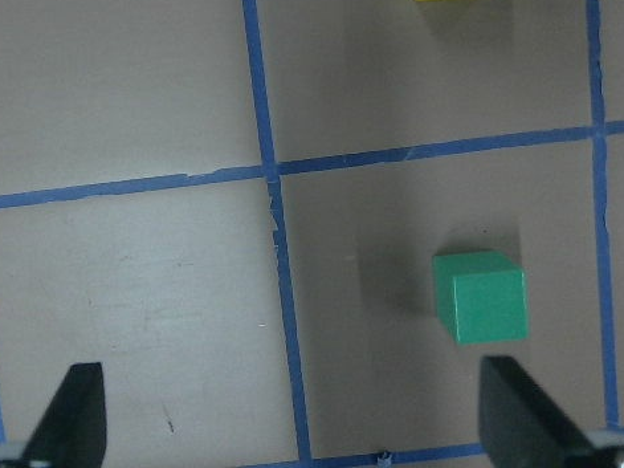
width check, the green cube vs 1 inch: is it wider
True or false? True
